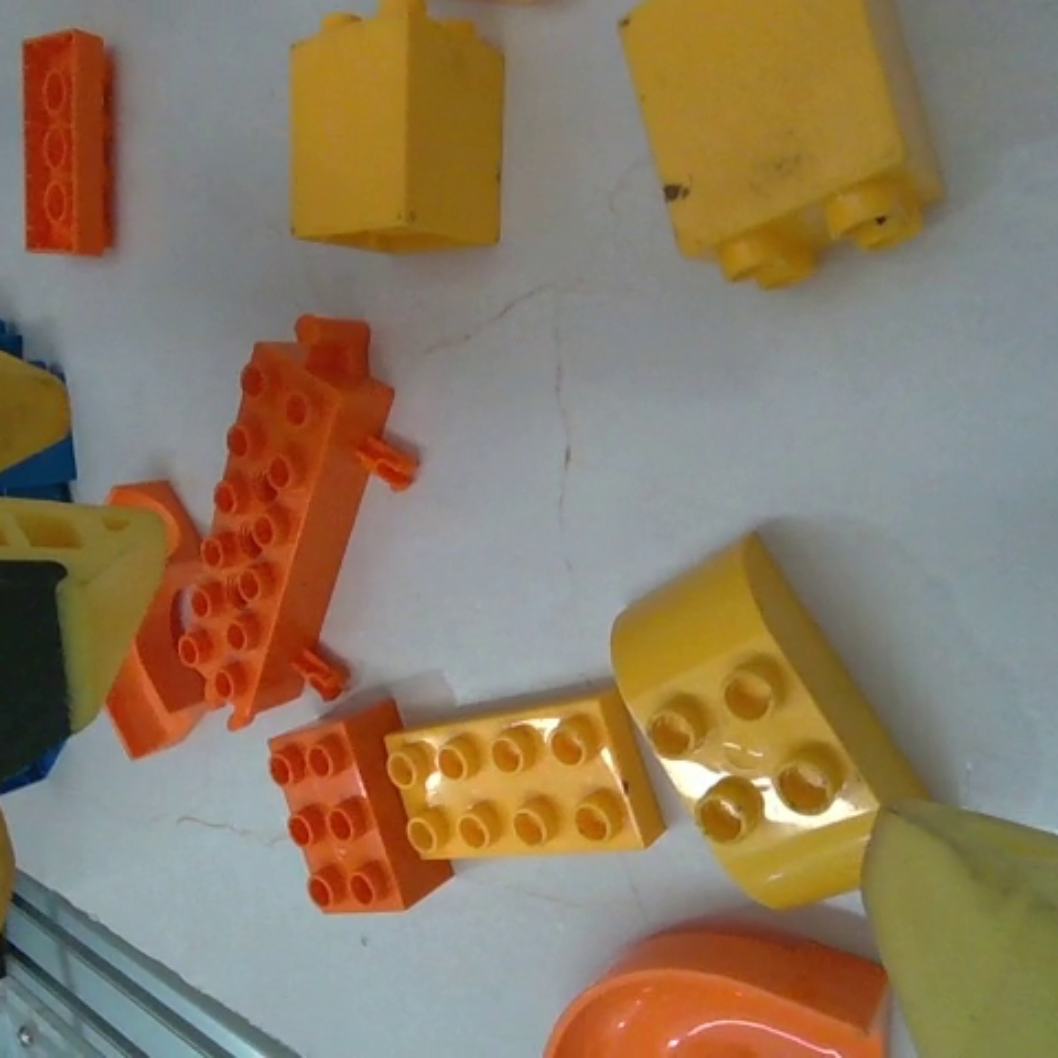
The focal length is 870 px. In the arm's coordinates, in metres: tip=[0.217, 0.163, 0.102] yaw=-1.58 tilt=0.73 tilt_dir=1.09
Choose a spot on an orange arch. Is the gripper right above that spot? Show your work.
Orange arch: at (717, 1003)
Going straight down, the gripper lands at: (697, 674)
Error right in the image ≈ 0.006 m
Error up in the image ≈ -0.066 m
Image right, in the arm's axes = (cos(yaw), sin(yaw)) = (cos(-1.58), sin(-1.58)) = (-0.009, -1.000)
Image up, in the arm's axes = (-sin(yaw), cos(yaw)) = (1.000, -0.009)
Move = error right × image right + error up × image up = 0.006 × (-0.009, -1.000) + (-0.066) × (1.000, -0.009) = (-0.066, -0.005) m
Target = tip + move = (0.217, 0.163) + (-0.066, -0.005) = (0.151, 0.158) m
Distance to move = √((-0.066)² + (-0.005)²) = 0.066 m
Lined up (within 0.02 m)? 0.066 ≥ 0.02, so no
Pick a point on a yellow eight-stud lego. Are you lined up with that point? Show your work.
Yellow eight-stud lego: at (523, 772)
Going straight down, the gripper lands at: (697, 674)
Error right in the image ≈ -0.042 m
Error up in the image ≈ -0.034 m
Image right, in the arm's axes = (cos(yaw), sin(yaw)) = (cos(-1.58), sin(-1.58)) = (-0.009, -1.000)
Image up, in the arm's axes = (-sin(yaw), cos(yaw)) = (1.000, -0.009)
Move = error right × image right + error up × image up = -0.042 × (-0.009, -1.000) + (-0.034) × (1.000, -0.009) = (-0.034, 0.042) m
Target = tip + move = (0.217, 0.163) + (-0.034, 0.042) = (0.183, 0.205) m
Distance to move = √((-0.034)² + 0.042²) = 0.054 m
Lined up (within 0.02 m)? 0.054 ≥ 0.02, so no
